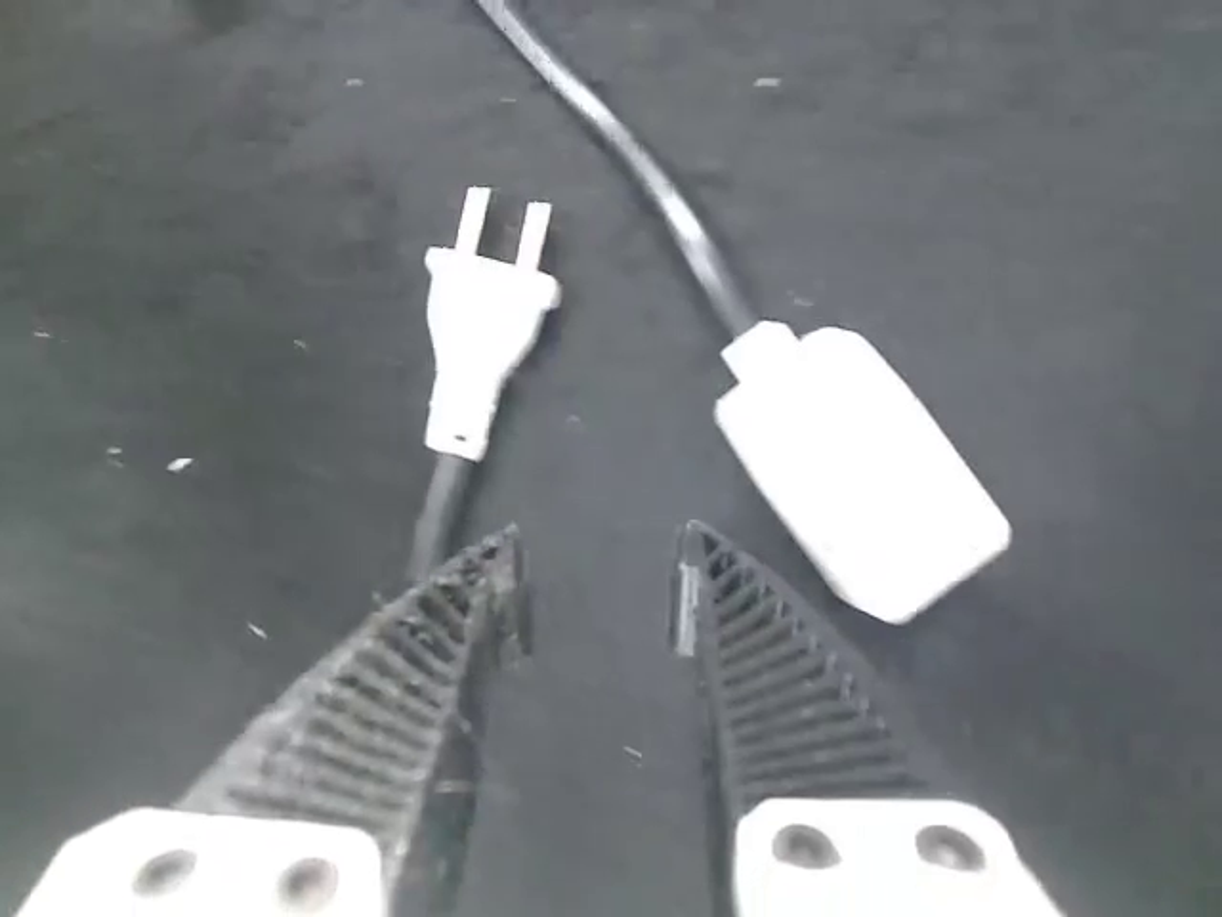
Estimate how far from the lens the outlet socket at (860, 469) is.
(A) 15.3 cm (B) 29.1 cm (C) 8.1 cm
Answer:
A
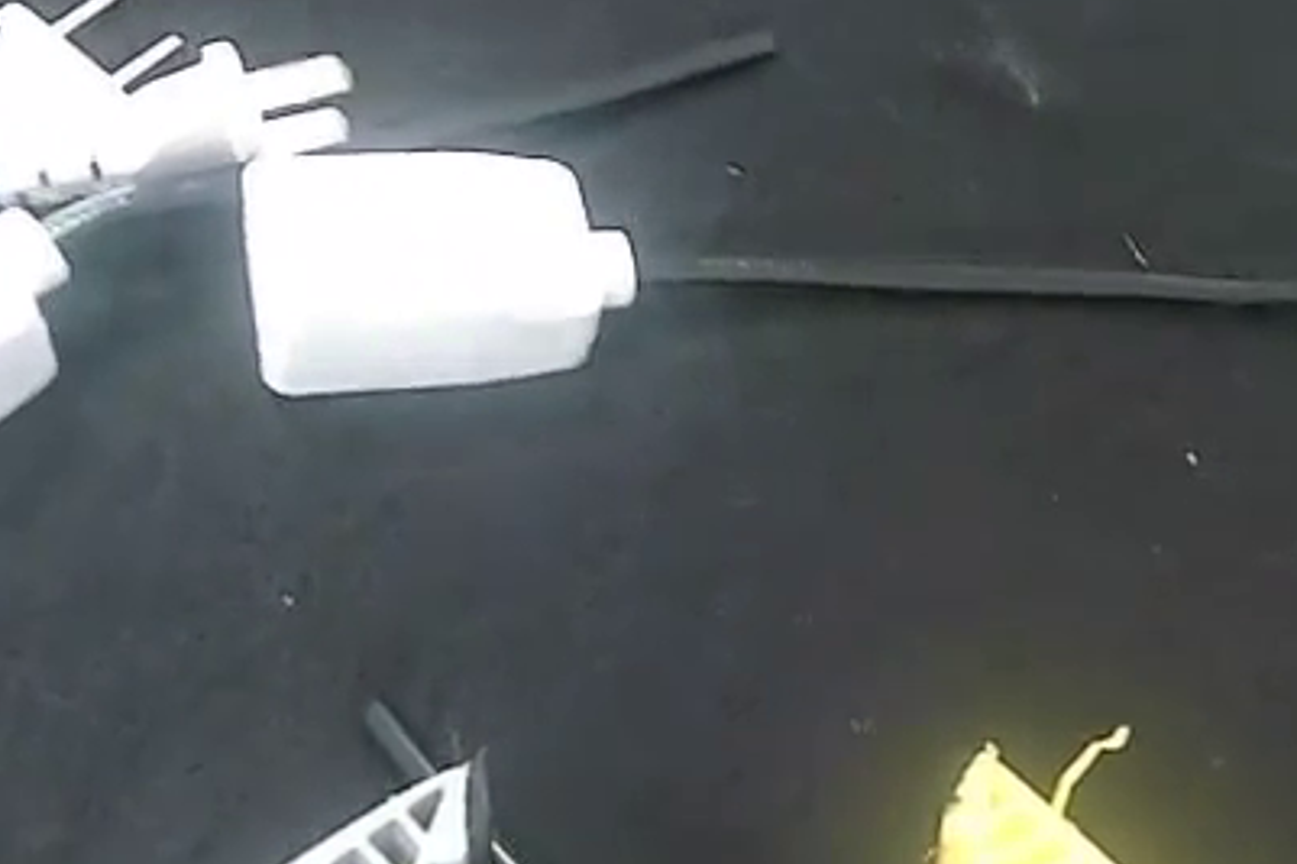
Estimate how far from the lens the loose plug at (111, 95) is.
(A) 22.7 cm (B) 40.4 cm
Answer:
A
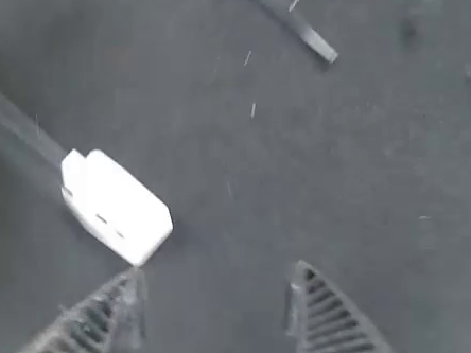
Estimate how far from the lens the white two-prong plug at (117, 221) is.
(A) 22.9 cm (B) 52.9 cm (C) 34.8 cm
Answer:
A
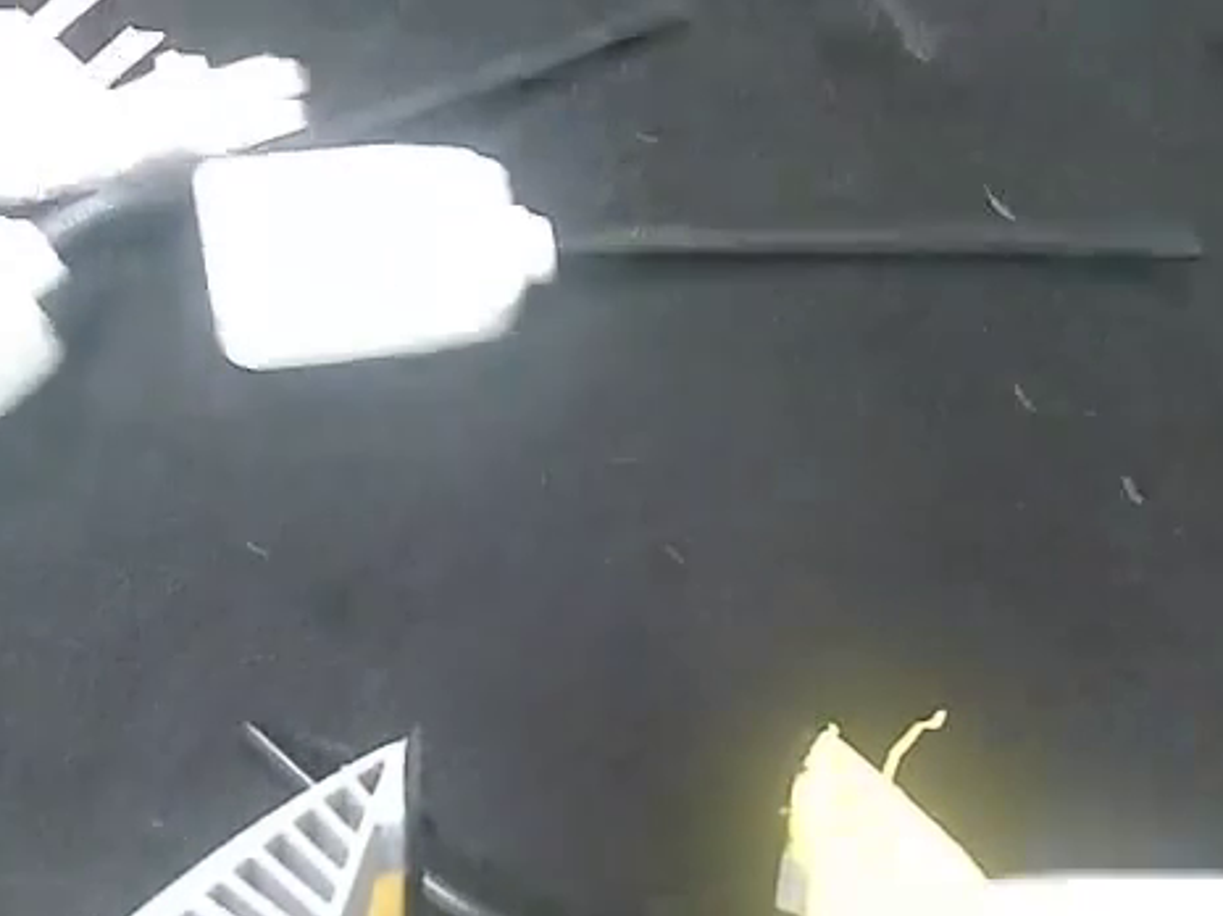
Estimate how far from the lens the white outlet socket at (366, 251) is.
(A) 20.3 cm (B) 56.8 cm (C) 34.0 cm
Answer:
A
